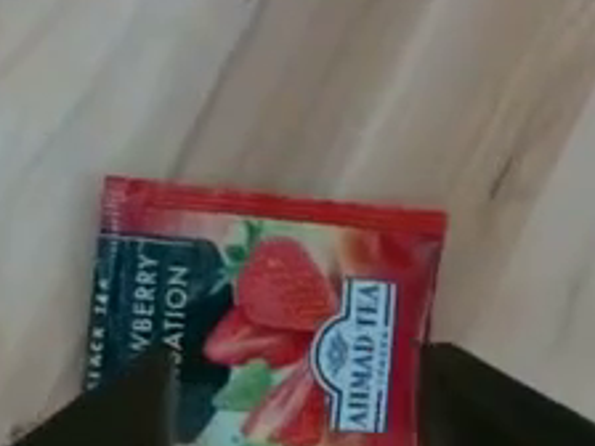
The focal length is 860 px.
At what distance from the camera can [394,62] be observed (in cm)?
19.6

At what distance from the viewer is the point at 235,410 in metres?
0.18

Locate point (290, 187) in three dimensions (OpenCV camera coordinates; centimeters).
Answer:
(-0.2, -0.8, 19.0)

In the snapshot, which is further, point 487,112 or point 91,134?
point 487,112

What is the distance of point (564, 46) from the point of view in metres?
0.21

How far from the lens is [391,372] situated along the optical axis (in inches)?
7.51

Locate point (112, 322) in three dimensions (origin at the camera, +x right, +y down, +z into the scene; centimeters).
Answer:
(-3.9, 2.1, 17.7)

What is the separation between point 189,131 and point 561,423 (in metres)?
0.12

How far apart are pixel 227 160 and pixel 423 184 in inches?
1.77

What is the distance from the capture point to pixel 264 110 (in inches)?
7.44

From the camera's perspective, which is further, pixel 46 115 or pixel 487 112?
pixel 487 112

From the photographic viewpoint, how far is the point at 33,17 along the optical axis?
0.582 feet

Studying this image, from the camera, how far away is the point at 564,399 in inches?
8.06

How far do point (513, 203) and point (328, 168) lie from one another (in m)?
0.04

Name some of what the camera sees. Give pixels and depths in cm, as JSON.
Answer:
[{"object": "red strawberry tea packet", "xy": [272, 338], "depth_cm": 18.4}]

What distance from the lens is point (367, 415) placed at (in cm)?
18.9

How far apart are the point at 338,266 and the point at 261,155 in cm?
2.9
